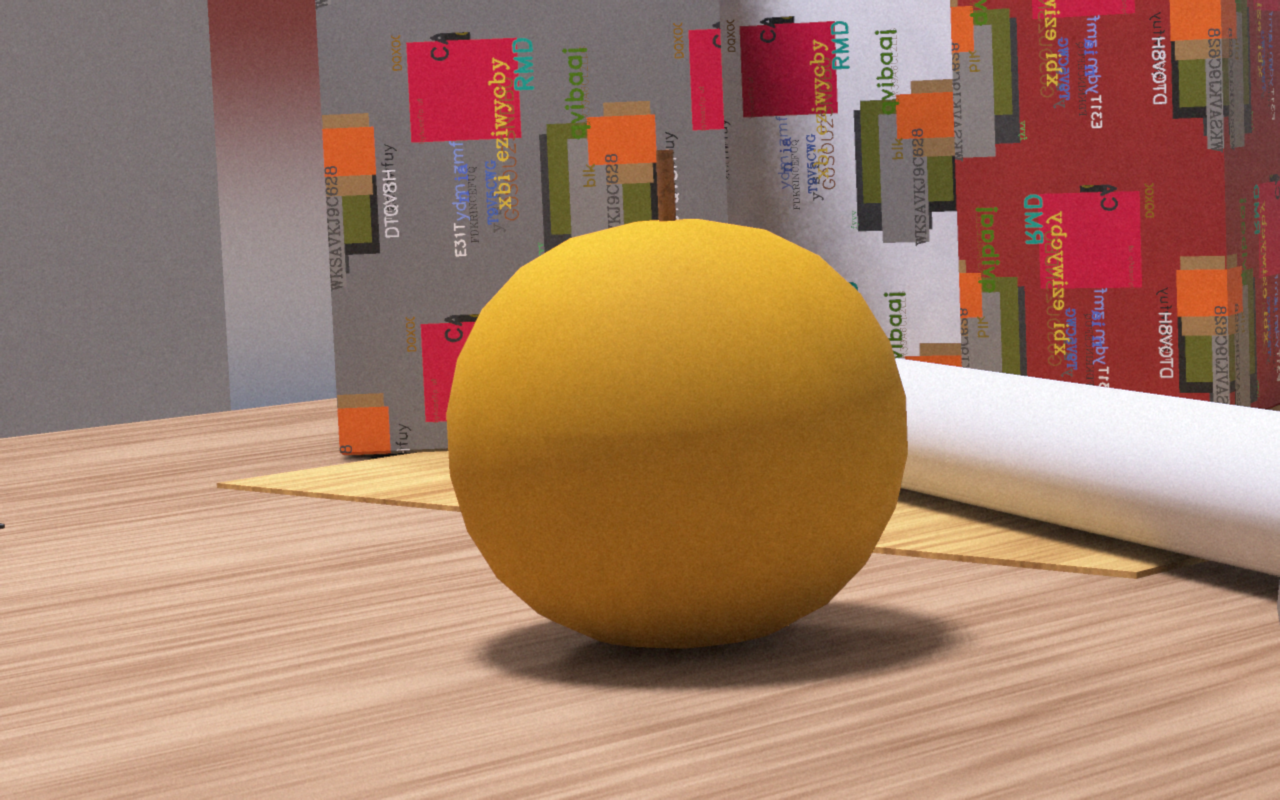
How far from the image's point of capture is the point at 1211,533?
43.1cm

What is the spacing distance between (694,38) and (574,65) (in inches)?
1.11

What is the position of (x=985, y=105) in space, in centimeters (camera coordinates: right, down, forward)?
(8.1, -6.9, 65.7)

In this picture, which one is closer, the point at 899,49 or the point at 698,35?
the point at 698,35

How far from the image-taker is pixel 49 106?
581.1 centimetres

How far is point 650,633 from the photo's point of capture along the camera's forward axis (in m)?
0.389

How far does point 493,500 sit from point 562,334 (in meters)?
0.026

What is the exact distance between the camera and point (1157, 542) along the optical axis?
1.485 feet

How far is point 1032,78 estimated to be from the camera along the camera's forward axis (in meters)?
0.651

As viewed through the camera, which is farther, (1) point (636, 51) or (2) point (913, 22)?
(2) point (913, 22)

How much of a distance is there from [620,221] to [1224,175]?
137 mm

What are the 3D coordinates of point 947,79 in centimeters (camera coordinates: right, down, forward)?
(7.9, -8.2, 71.9)

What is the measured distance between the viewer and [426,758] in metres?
0.341

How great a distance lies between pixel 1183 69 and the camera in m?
0.634

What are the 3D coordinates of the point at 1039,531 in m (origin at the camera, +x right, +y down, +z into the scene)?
(0.070, 0.023, 0.493)

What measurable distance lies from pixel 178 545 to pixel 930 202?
0.265 m

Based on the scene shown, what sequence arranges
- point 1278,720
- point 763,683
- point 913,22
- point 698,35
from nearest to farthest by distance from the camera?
point 1278,720, point 763,683, point 698,35, point 913,22

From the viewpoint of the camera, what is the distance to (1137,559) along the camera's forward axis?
1.505ft

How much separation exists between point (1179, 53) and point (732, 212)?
151mm

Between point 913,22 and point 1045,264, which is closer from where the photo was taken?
point 1045,264

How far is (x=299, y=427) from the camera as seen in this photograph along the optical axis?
2.413 ft

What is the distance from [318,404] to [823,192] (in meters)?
0.162

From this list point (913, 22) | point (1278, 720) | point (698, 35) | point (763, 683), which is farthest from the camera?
point (913, 22)
